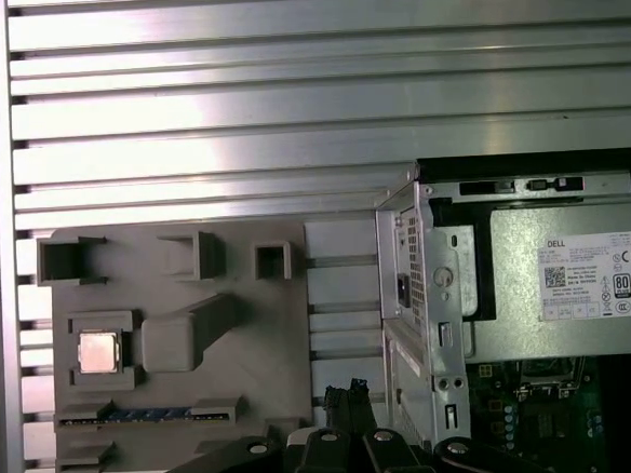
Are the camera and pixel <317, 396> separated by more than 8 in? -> Yes
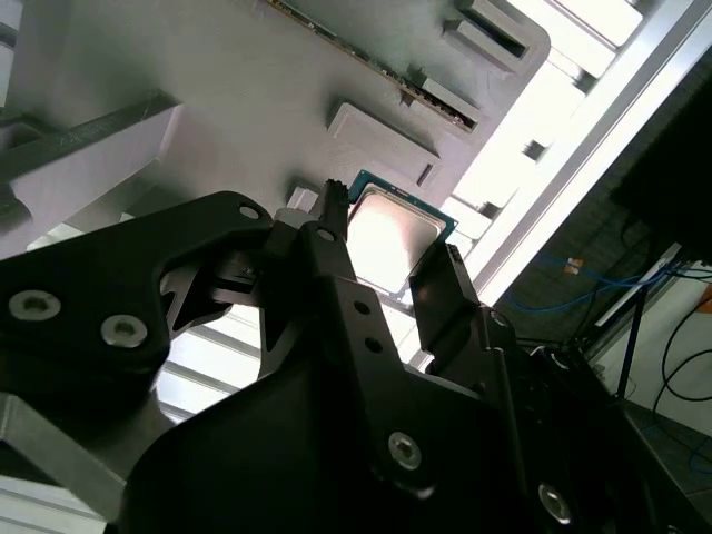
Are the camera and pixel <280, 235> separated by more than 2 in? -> Yes
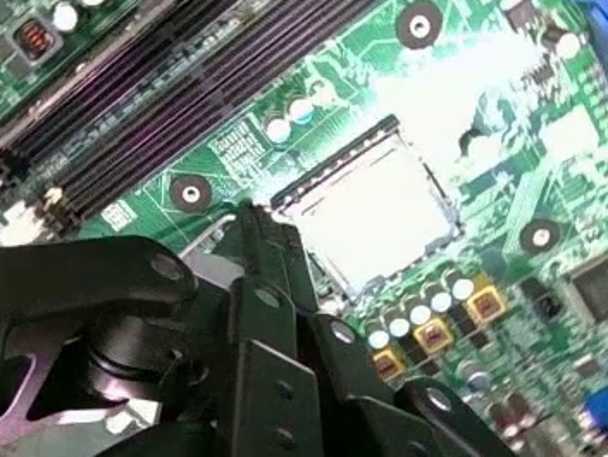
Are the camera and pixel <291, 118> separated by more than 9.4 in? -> No
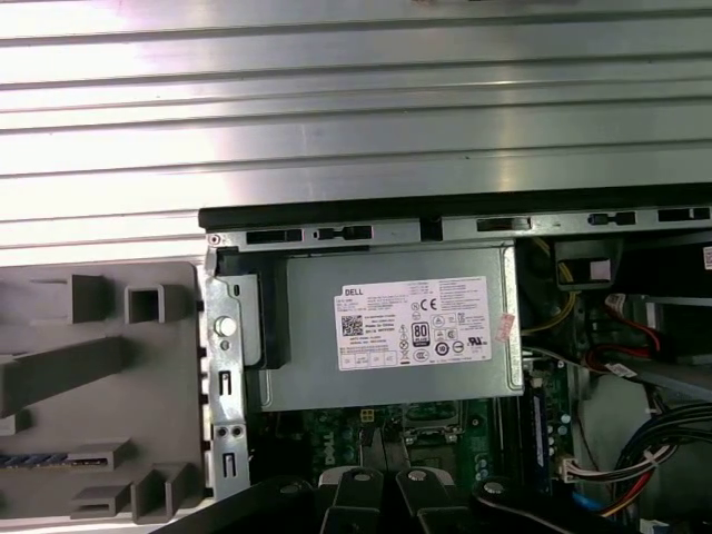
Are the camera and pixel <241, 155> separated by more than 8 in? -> Yes
